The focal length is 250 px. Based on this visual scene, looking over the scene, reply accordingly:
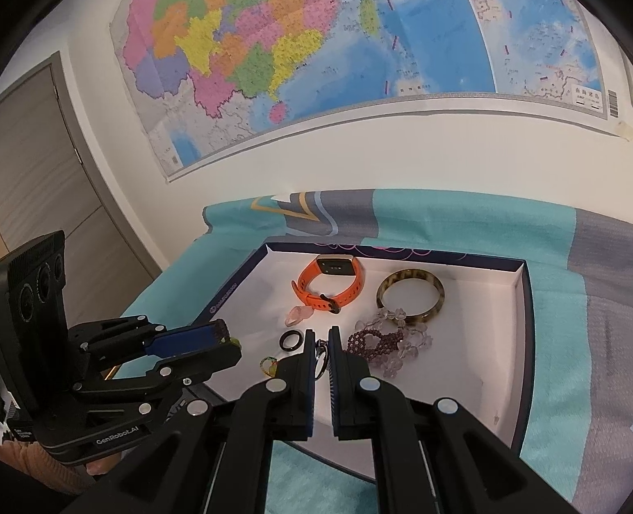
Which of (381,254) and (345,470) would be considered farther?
(381,254)

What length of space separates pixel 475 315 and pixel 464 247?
0.111 meters

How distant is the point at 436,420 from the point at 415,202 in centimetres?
25.8

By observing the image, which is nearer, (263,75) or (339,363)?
(339,363)

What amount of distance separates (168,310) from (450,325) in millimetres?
378

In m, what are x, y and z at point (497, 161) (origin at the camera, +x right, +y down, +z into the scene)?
(0.188, -0.104, 0.200)

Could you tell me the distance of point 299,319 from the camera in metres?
0.233

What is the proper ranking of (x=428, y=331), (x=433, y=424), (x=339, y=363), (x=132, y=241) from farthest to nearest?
(x=132, y=241) → (x=428, y=331) → (x=339, y=363) → (x=433, y=424)

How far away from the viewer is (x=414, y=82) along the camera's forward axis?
0.198 meters

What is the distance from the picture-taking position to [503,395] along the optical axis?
11.4 centimetres

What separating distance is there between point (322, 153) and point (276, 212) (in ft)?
0.464

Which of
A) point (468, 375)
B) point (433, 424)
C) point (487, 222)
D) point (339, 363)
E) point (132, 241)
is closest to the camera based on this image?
point (433, 424)

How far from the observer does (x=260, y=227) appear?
462mm

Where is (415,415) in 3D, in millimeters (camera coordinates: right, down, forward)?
(32, 50, 64)

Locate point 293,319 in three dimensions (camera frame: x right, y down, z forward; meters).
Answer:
(-0.022, 0.060, 0.235)

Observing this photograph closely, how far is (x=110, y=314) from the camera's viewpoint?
1040mm

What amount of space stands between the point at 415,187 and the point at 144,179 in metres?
0.902

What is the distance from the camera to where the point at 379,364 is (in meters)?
0.166

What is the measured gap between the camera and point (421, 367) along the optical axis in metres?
0.158

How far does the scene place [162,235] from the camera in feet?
3.358

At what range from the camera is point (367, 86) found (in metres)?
0.228

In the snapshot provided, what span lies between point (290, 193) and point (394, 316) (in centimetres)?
27.7

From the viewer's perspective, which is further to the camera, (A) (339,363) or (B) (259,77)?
(B) (259,77)
